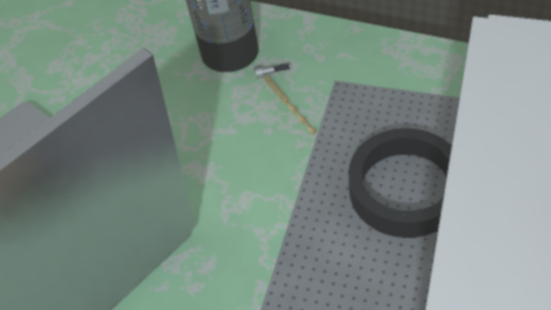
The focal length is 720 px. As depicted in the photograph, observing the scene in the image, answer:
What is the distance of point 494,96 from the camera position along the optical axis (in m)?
0.330

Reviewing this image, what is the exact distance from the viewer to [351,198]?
23.75 inches

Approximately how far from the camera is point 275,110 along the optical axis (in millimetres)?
687

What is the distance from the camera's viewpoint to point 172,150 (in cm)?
50.4

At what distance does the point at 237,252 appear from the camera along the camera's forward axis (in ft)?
1.948

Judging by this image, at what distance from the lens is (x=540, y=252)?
0.278 metres

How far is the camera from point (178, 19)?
0.783 meters
